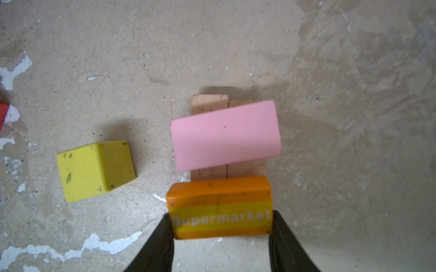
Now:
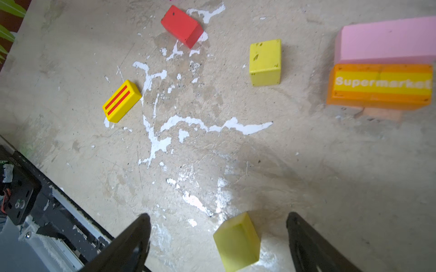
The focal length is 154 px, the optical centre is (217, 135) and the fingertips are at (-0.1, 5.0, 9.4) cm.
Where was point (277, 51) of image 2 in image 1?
[95, 165]
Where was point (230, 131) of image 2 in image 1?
[93, 253]
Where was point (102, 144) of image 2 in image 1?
out of view
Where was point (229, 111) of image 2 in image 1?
[85, 226]
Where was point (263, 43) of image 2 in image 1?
[72, 153]
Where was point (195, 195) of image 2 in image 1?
out of view
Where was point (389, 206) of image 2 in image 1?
out of view
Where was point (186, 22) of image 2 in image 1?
out of view
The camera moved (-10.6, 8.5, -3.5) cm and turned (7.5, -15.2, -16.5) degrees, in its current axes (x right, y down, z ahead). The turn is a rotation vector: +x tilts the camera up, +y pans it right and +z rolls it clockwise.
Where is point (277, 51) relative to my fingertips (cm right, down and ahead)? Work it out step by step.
Same point in image 1: (95, 165)
Lens distortion: small
With the camera's turn undone = (95, 165) rotated by (-7.5, 15.2, 16.5) degrees = (144, 154)
Parallax in x = 144 - 277 = -133 px
Pixels from centre = 144 - 217 = -73 px
Depth = (focal length * move right - pixels from centre * move ahead) / parallax = (154 * (-10.6) - (-73) * (-3.5)) / (-133) = (-1632.4 - 255.5) / (-133) = -1887.9 / (-133) = 14.2 cm
Right of the camera ≈ 5.5 cm
Down from the camera ≈ -7.2 cm
From the fingertips = (right, down, depth) - fingertips = (5.5, -7.2, 14.2) - (-0.1, 5.0, 9.4) = (5.6, -12.2, 4.8) cm
Between the fingers? no
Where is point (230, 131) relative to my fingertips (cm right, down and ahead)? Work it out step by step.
Same point in image 1: (93, 253)
Lens distortion: small
With the camera's turn undone = (93, 253) rotated by (-7.5, 15.2, 16.5) degrees = (115, 230)
Parallax in x = 115 - 230 = -115 px
Pixels from centre = 115 - 217 = -102 px
Depth = (focal length * move right - pixels from centre * move ahead) / parallax = (154 * (-10.6) - (-102) * (-3.5)) / (-115) = (-1632.4 - 357) / (-115) = -1989.4 / (-115) = 17.3 cm
Right of the camera = (x - centre x) * depth / focal length = (230 - 217) * 17.3 / 154 = 1.5 cm
Down from the camera = (y - centre y) * depth / focal length = (131 - 135) * 17.3 / 154 = -0.4 cm
From the fingertips = (right, down, depth) - fingertips = (1.5, -0.4, 17.3) - (-0.1, 5.0, 9.4) = (1.6, -5.4, 7.9) cm
Between the fingers? no
